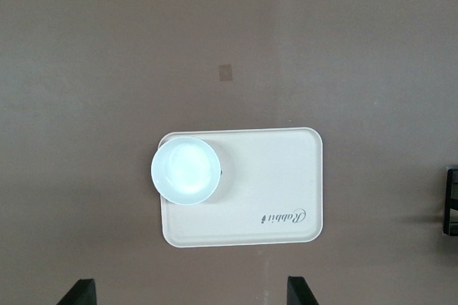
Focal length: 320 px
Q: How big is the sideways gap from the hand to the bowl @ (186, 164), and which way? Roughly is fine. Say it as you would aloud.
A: left four centimetres
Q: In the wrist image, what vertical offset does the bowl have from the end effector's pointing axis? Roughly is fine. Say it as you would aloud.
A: up two centimetres
